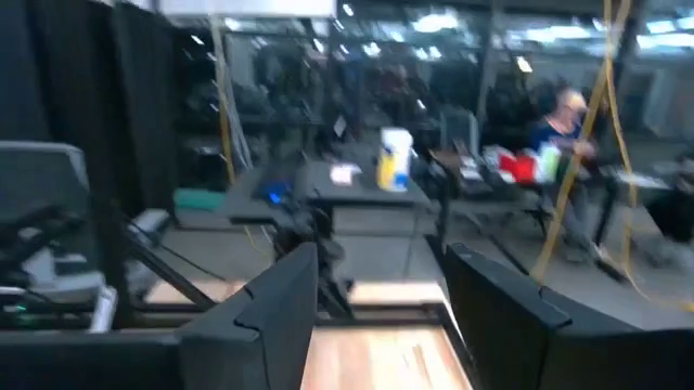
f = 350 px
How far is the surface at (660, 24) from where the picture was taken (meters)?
3.56 meters

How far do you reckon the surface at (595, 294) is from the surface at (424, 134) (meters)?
2.03 meters

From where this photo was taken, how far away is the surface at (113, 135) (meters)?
2.56 meters

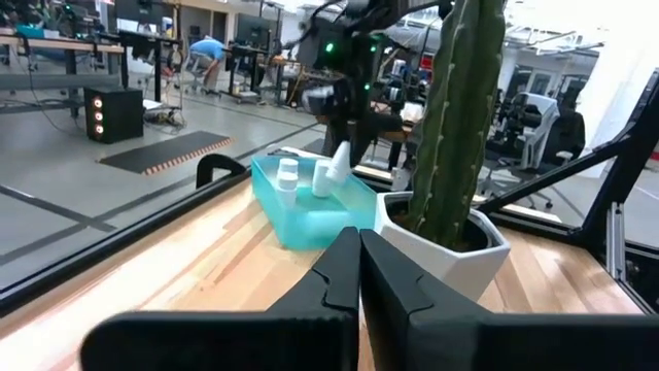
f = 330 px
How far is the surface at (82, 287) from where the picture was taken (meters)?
0.37 meters

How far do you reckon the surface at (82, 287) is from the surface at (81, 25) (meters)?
4.11 meters

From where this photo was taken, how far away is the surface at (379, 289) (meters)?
0.08 meters

